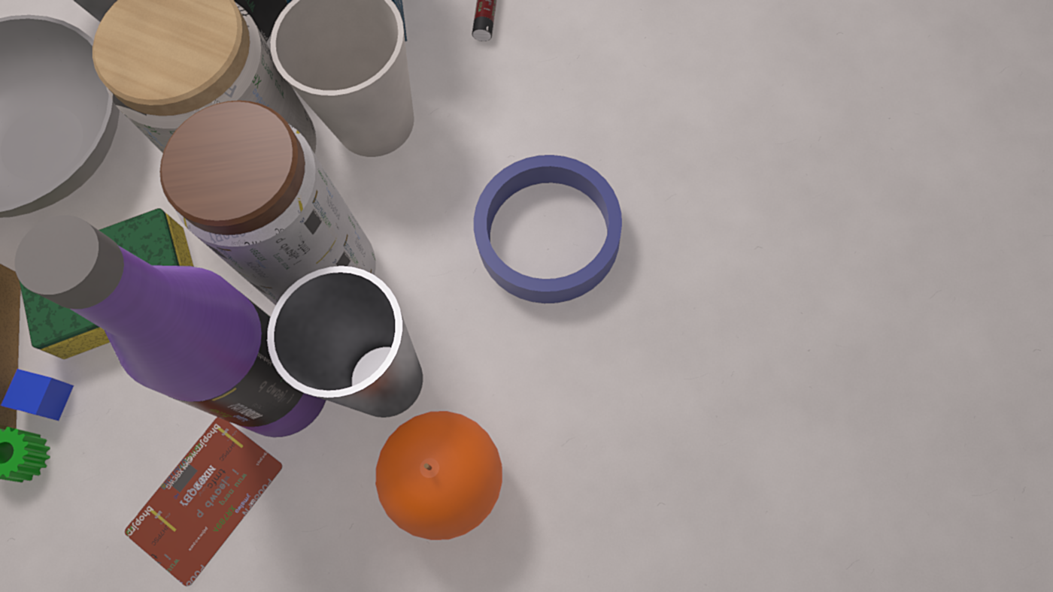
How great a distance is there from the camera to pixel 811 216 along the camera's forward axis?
521 mm

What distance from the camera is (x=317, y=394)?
1.263 ft

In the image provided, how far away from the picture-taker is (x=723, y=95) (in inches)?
21.74

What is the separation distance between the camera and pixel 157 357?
344 millimetres

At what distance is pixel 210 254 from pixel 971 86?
1.701 feet

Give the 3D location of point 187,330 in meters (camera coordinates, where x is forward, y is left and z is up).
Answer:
(0.344, 0.143, -0.014)

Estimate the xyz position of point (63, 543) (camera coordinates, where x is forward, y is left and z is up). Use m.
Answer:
(0.482, 0.275, -0.147)

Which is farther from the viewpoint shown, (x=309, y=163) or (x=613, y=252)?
(x=613, y=252)

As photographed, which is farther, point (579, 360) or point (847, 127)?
point (847, 127)

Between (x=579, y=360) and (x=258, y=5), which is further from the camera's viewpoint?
(x=258, y=5)

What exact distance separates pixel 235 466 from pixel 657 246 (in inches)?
11.58

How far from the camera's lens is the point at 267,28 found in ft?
1.905

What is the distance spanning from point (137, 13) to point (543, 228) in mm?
263

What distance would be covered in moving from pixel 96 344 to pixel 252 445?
0.404ft

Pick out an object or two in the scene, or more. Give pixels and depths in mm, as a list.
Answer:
- jar [259, 197]: 375 mm

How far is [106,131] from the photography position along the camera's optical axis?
519mm

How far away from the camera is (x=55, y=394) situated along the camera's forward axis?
497 mm

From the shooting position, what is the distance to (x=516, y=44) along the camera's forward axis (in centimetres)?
57.4
